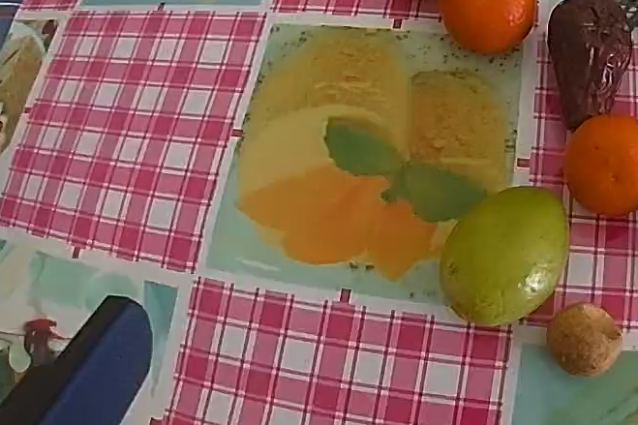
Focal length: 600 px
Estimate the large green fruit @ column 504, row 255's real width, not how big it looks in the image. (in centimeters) 4.1
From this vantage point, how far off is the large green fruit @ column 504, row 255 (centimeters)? 17.4
